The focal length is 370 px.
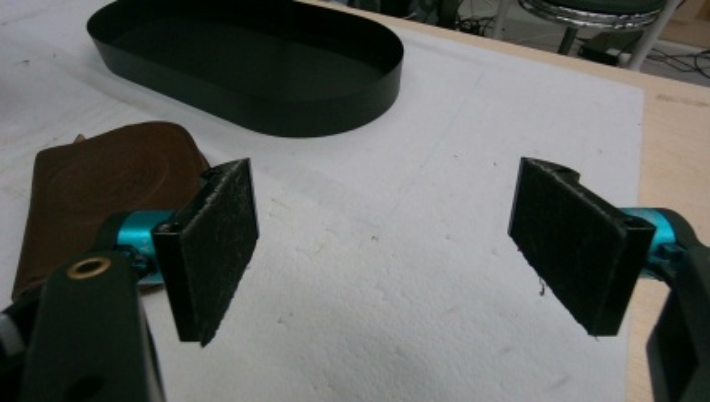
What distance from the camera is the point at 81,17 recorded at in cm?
40.3

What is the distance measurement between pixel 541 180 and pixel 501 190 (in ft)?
0.42

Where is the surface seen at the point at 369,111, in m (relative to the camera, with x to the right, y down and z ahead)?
(0.010, -0.063, 0.257)

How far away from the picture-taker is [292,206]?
209 mm

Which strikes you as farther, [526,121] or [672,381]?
[526,121]

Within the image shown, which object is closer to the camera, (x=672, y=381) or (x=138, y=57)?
(x=672, y=381)

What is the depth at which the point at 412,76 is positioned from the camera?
12.37 inches

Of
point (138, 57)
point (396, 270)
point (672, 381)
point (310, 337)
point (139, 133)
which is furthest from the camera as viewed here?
point (138, 57)

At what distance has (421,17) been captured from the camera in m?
1.58

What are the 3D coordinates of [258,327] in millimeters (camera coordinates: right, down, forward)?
(-42, 56, 159)

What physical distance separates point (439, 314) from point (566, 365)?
2.12 inches

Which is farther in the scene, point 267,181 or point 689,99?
point 689,99

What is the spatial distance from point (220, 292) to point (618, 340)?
0.17 m

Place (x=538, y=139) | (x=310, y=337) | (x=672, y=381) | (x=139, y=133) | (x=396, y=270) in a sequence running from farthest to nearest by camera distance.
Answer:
(x=538, y=139) → (x=139, y=133) → (x=396, y=270) → (x=310, y=337) → (x=672, y=381)

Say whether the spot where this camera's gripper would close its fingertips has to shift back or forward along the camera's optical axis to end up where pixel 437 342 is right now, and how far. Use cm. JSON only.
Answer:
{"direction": "forward", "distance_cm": 4.3}

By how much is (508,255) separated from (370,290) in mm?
74

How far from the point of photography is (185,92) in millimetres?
271

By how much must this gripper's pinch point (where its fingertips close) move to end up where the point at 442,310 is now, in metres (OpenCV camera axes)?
(0.031, 0.043, 0.053)

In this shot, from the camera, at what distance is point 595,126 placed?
0.868 ft

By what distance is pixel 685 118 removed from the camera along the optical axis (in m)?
0.28

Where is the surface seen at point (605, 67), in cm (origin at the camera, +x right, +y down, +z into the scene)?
(23.9, -12.6, 34.4)

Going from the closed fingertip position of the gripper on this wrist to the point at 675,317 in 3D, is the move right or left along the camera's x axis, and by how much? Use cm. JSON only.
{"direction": "right", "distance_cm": 5.1}

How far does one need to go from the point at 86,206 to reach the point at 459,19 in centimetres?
209.2

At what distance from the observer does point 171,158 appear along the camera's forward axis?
0.20 meters

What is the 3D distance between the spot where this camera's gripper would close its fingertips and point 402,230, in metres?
0.09

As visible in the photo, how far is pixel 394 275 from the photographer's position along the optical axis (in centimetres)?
17.8

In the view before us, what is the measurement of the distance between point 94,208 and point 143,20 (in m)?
0.30
